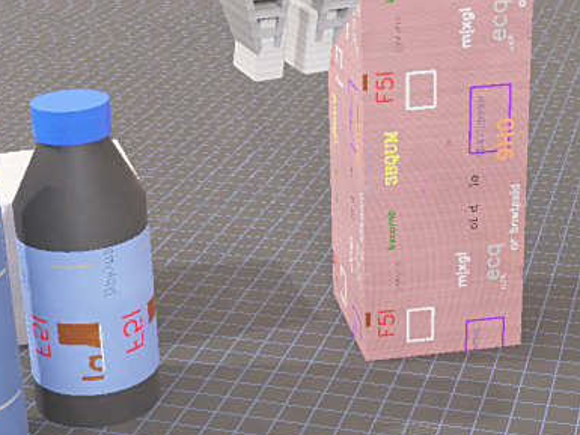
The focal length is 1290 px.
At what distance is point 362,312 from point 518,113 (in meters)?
0.107

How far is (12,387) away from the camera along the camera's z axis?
0.482 meters

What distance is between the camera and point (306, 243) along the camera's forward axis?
68.4 cm

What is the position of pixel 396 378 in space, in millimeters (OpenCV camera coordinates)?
(45, 68, 545)

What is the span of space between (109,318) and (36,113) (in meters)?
0.084

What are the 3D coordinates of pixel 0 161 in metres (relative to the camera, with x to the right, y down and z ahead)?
(-0.137, -0.026, 0.608)

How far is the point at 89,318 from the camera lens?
0.497 metres

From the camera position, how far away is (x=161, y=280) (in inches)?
25.41

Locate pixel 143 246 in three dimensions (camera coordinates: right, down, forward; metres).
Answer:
(-0.057, 0.011, 0.505)

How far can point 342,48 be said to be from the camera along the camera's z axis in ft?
1.789

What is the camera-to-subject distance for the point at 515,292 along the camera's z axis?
55.8 centimetres

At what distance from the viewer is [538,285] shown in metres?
0.626

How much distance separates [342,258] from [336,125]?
61 mm

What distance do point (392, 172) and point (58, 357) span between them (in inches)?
6.04

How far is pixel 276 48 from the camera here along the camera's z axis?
1.066 feet

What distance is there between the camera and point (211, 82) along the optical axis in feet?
3.228
